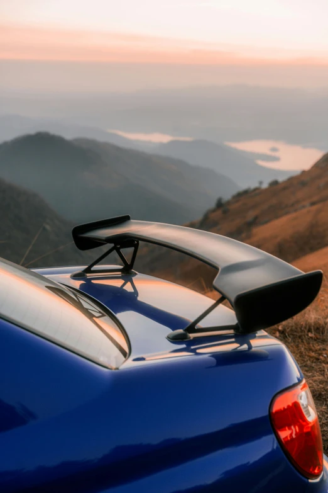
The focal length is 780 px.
What's the camera depth reading for the spoiler mounting bracket at column 121, row 255? Answer: 11.6ft
What's the camera depth reading for the red tail light lens? Answer: 8.3ft
What's the camera depth reading for the spot at pixel column 96, row 402? Answer: 7.7ft
What's the camera depth reading for the spot at pixel column 170, row 371? Answer: 8.1ft
What's the camera depth reading for the rear spoiler? Answer: 9.2ft
